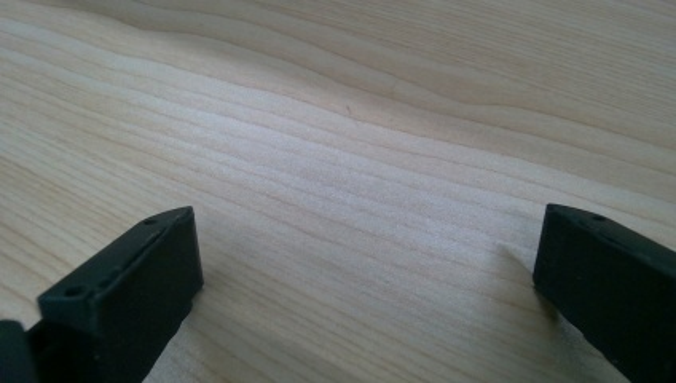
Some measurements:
How far does the spot at pixel (276, 310) lie from the point of view of this shot (centimetres)? A rough figure will do. Leave out the unit.
9
How far does the spot at pixel (106, 171) lie from the point of view of this shot (centimetres)? A rough figure will do. Leave out the unit.
11
How far does the spot at pixel (225, 192) lie from the point of view of this shot (centimetres)? A rough figure will do. Leave out the unit.
11
